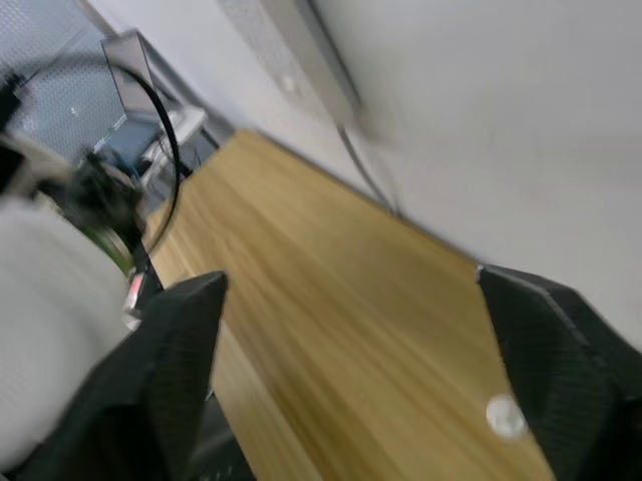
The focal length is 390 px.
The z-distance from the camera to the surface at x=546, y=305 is 0.076 meters.
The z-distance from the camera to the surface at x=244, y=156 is 0.723 meters.
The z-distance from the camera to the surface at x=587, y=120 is 0.162 meters.
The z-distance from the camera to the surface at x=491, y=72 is 0.183 meters.
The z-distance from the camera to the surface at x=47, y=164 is 0.214 meters.
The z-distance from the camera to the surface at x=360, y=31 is 0.240 meters.
